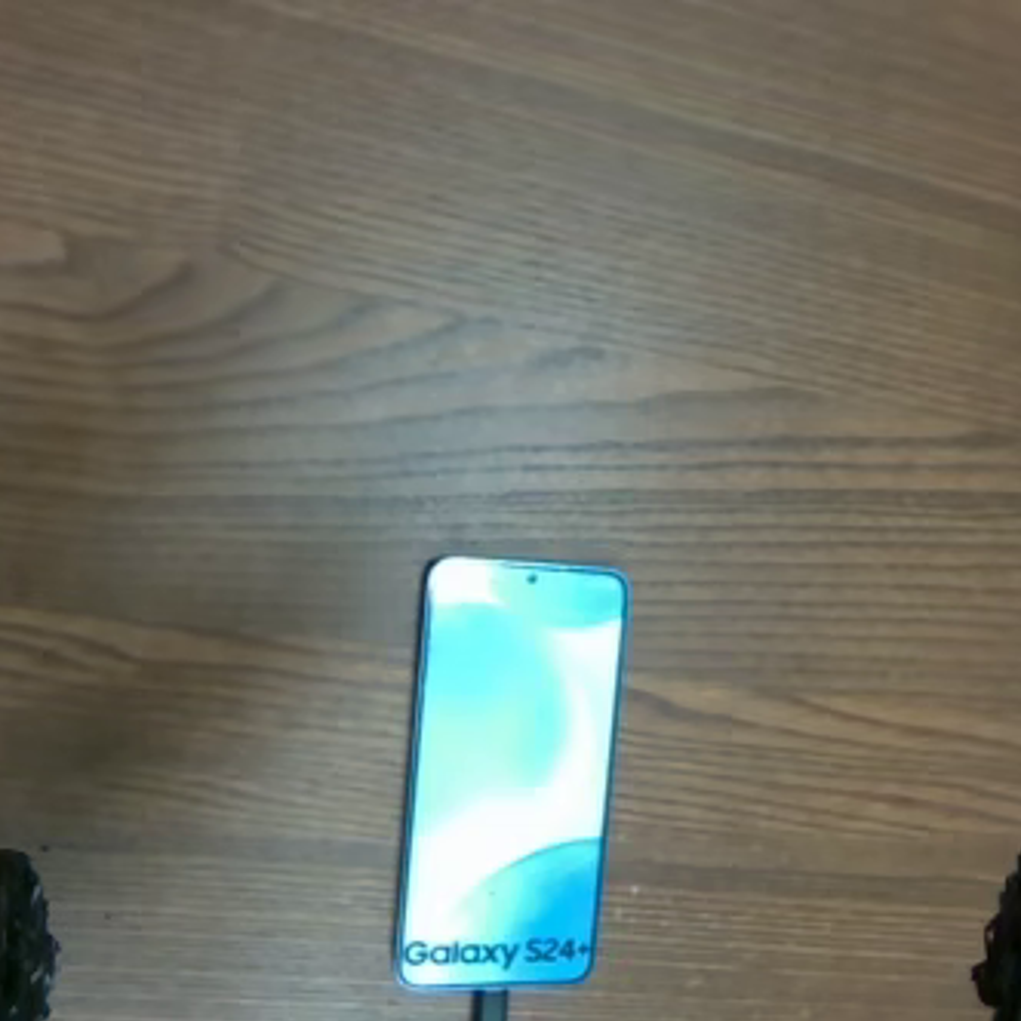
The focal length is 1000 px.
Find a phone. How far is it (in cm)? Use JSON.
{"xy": [524, 619], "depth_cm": 36.3}
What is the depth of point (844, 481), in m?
0.404
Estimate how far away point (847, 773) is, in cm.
41.3
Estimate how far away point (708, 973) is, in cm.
40.2
